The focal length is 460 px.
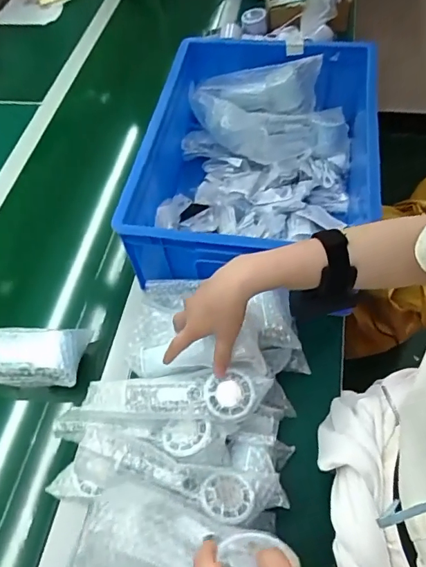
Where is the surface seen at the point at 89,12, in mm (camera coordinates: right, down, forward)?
(-365, -801, 1360)

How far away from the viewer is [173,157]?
2.698ft

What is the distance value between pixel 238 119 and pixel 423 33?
1031mm

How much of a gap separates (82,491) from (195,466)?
0.141 m

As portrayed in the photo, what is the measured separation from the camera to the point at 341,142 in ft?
2.703

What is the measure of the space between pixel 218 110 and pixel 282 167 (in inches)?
5.71

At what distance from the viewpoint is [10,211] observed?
134.0 centimetres

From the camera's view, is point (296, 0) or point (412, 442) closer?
point (412, 442)

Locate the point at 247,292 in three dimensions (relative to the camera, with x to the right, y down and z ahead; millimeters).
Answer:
(34, 9, 447)

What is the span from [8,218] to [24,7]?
58.4cm

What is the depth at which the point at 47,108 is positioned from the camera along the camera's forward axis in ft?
3.495

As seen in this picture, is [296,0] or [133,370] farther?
[296,0]

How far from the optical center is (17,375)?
2.062 feet

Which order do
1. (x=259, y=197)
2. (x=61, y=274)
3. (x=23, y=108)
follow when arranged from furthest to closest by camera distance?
(x=61, y=274) → (x=23, y=108) → (x=259, y=197)

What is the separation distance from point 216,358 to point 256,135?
1.493 ft

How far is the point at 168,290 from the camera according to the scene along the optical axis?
63.4 centimetres

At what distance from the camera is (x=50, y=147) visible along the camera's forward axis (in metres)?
1.370

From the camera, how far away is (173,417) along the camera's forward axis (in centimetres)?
51.0

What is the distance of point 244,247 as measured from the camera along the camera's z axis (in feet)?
1.898

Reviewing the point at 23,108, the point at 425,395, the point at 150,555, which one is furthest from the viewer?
the point at 23,108

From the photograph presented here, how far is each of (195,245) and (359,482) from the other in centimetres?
33.6

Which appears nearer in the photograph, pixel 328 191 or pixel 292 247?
pixel 292 247

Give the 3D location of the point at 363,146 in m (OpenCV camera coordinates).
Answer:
(0.260, -0.237, 0.789)
